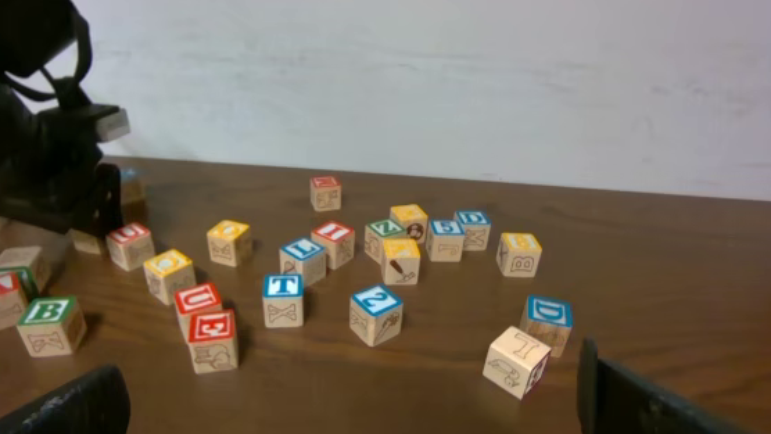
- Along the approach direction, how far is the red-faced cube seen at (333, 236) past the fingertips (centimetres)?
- 30.8 cm.
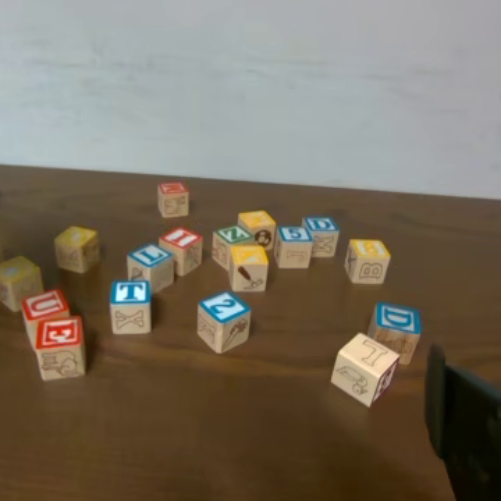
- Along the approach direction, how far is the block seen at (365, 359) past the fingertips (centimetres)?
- 17.0 cm.
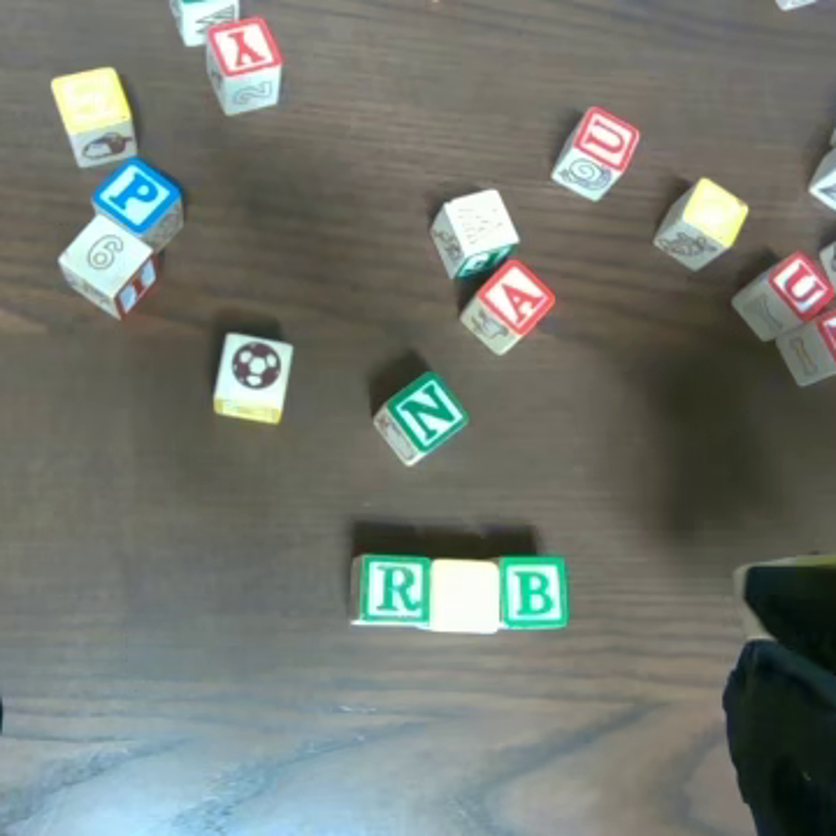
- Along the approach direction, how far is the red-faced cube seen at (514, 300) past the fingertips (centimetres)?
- 27.5 cm.
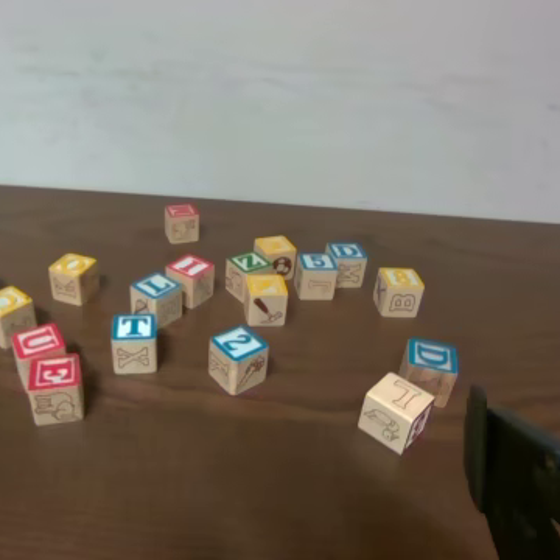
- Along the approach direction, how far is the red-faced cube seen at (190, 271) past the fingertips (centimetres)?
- 30.8 cm.
